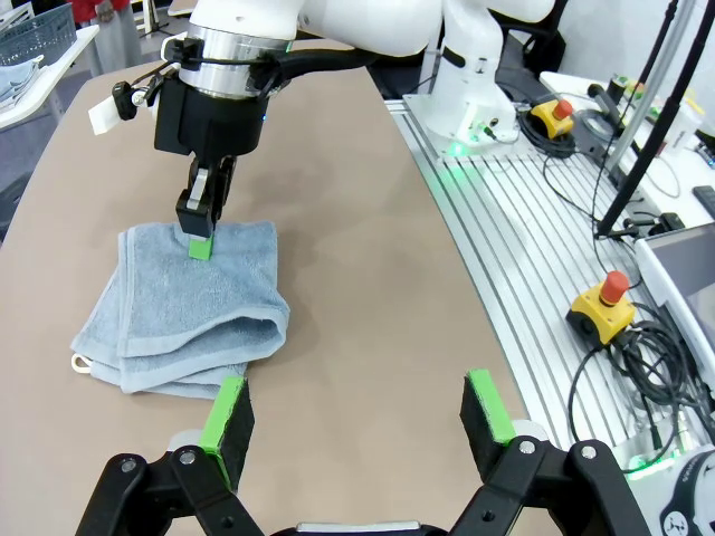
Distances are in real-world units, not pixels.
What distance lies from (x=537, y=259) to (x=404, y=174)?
28.5cm

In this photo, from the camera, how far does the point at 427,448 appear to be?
12.36 inches

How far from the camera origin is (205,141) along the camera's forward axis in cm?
30.1

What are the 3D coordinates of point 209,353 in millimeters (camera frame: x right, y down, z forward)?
(-133, 71, 350)

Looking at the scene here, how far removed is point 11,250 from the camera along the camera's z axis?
402mm

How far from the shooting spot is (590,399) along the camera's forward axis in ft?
1.587

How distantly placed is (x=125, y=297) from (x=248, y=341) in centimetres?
14.7

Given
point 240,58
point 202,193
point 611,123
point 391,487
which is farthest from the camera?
point 611,123

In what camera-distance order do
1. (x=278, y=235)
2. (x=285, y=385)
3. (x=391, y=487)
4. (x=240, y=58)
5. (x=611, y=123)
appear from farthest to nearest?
1. (x=611, y=123)
2. (x=278, y=235)
3. (x=285, y=385)
4. (x=391, y=487)
5. (x=240, y=58)

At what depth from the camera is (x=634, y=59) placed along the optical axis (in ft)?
5.898

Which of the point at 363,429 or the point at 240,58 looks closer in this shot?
the point at 240,58

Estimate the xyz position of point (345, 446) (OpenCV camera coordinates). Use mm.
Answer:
(-8, 139, 312)

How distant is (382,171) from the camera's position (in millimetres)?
514

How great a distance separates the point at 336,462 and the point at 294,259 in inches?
8.26

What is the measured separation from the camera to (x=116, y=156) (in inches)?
20.21

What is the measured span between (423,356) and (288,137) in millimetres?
359

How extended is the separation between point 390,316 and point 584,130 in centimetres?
79.1

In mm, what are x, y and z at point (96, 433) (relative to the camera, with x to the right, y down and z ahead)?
(-232, 141, 292)

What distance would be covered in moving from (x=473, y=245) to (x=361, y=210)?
24.9cm

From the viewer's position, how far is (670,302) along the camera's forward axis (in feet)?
1.764

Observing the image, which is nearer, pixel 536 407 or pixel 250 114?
pixel 250 114

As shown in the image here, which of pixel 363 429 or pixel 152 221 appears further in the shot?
pixel 152 221

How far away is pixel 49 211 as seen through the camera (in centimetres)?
44.5
